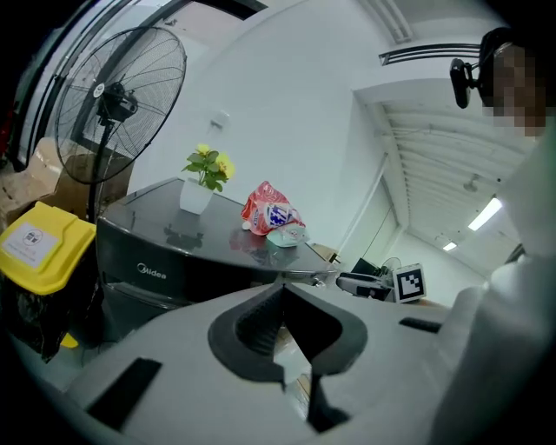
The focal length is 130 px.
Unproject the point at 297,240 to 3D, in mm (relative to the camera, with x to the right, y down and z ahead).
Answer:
(51, 56, 381)

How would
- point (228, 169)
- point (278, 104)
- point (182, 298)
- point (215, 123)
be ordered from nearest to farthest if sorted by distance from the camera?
point (182, 298), point (228, 169), point (215, 123), point (278, 104)

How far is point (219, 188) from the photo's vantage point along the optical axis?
0.320 meters

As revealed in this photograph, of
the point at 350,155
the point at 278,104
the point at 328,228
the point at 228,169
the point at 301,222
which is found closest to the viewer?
the point at 228,169

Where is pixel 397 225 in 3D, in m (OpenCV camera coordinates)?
(4.360, 0.152, 3.922)

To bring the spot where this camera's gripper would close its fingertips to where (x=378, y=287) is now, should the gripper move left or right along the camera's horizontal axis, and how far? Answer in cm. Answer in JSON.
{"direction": "right", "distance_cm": 19.8}

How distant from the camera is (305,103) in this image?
840 millimetres

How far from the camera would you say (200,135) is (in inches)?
25.55

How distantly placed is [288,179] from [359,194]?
47.49 inches

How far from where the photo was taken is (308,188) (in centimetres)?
119.7

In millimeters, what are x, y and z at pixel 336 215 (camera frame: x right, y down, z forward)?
(708, -80, 1569)

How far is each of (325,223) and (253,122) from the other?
4.170 ft

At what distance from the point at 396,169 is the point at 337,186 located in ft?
5.862

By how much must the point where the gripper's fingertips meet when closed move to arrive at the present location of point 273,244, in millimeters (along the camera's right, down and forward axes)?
(-28, 11, 251)

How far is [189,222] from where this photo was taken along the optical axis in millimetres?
232

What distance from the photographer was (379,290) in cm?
21.4

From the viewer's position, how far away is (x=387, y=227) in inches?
128.85

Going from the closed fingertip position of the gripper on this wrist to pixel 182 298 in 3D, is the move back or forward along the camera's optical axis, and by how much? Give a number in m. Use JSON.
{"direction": "forward", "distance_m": 0.058}

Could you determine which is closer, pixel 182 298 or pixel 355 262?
pixel 182 298

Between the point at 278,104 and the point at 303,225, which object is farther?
the point at 278,104

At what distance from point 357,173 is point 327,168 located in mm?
595

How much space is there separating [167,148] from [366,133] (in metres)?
2.007

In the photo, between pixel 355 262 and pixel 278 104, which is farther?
pixel 355 262

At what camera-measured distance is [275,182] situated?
40.15 inches

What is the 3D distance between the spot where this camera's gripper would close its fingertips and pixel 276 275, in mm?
149

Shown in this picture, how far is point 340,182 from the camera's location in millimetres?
1379

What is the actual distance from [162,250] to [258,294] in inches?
5.91
